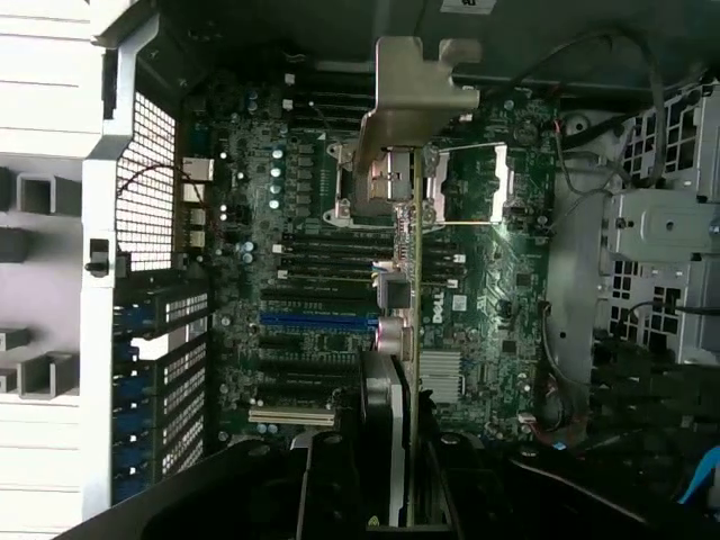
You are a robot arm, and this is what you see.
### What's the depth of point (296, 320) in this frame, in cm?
About 37.3 cm from the camera.

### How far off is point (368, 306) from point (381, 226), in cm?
It's about 6.8 cm.

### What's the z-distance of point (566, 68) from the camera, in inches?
Somewhere near 13.2 in.

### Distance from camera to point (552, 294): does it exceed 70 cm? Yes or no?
no

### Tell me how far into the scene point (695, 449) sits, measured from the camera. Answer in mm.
It's roughly 302 mm from the lens.

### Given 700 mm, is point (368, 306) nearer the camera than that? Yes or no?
yes

